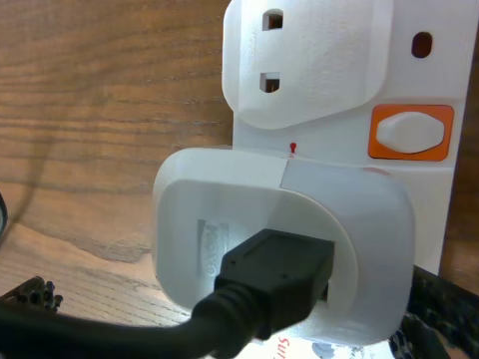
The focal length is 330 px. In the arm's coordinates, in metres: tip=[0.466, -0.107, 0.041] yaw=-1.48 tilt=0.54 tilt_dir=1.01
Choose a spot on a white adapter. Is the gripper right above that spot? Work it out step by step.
White adapter: at (311, 211)
Going straight down, the gripper lands at: (199, 296)
Gap right in the image: about 0.031 m
Gap up in the image: about 0.030 m
Image right, in the arm's axes = (cos(yaw), sin(yaw)) = (cos(-1.48), sin(-1.48)) = (0.091, -0.996)
Image up, in the arm's axes = (-sin(yaw), cos(yaw)) = (0.996, 0.091)
Move = gap right * image right + gap up * image up = 0.031 * (0.091, -0.996) + 0.030 * (0.996, 0.091) = (0.033, -0.028) m
Goal = tip + move = (0.466, -0.107) + (0.033, -0.028) = (0.499, -0.135) m
Distance to move = sqrt(0.033^2 + (-0.028)^2) = 0.043 m
Lined up (within 0.02 m)? 0.043 >= 0.02, so no
